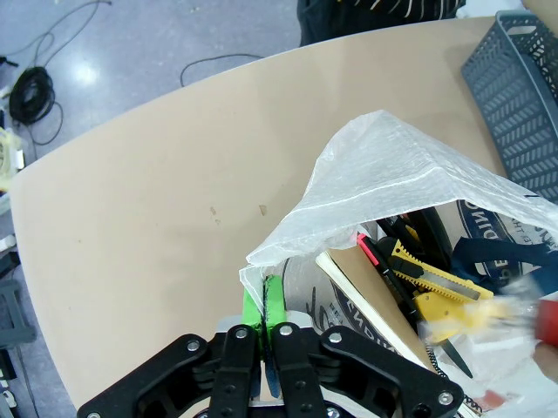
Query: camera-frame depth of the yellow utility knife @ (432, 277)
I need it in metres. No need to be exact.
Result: 0.25m.
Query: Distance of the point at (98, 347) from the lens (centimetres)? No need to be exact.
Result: 35cm.
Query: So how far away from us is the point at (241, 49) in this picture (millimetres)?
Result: 1376mm.
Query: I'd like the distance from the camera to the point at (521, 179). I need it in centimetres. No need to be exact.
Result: 33cm.
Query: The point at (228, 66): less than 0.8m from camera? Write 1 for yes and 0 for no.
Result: 0
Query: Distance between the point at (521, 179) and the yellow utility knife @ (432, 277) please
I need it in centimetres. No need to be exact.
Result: 22cm.
